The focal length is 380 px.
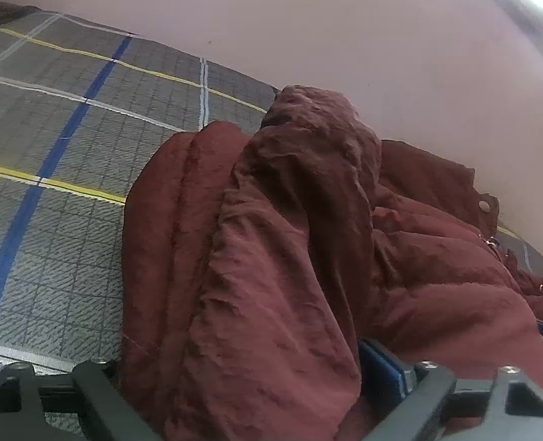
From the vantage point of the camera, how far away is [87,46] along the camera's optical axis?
37.5cm

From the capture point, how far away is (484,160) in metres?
0.655

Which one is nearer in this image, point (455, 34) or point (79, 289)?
point (79, 289)

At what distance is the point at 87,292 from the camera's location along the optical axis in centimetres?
16.3

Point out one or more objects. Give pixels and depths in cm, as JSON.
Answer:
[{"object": "bed", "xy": [15, 181], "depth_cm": 18.9}]

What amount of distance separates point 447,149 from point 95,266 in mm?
642

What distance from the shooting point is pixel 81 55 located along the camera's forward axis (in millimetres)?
351

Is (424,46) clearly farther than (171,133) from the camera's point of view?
Yes

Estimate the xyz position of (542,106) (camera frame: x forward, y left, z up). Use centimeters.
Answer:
(57.9, -52.6, 23.7)

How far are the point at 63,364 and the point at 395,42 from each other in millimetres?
572

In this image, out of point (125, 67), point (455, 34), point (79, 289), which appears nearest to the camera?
point (79, 289)

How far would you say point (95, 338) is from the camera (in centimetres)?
14.9

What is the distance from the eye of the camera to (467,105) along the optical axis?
1.915 feet

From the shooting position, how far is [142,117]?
0.313 metres

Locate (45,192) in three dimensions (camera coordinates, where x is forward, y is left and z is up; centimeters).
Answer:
(19.4, 13.2, 2.0)

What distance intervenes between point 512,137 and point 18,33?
0.816m

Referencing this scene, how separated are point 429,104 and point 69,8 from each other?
1.896 feet

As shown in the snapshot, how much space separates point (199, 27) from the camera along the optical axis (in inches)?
18.68
